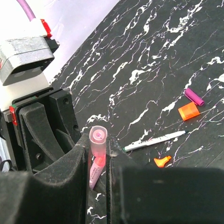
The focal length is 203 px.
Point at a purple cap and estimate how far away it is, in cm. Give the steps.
Pixel: (194, 97)
Edge pixels: (185, 90), (202, 105)
Size in the image = √((202 − 185)² + (105 − 90)²) = 23 px
Actual size ≈ 4.3 cm
Depth = focal length × actual size ÷ size in the image = 203 × 4.3 ÷ 23 = 38.0 cm
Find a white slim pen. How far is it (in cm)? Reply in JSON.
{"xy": [156, 140], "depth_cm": 38.6}
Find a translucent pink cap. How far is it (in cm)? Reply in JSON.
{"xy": [97, 139], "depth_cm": 13.8}
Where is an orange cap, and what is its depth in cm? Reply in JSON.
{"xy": [189, 111], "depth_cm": 36.6}
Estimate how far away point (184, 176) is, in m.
0.033
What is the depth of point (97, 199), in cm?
41.4
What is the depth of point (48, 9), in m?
0.575
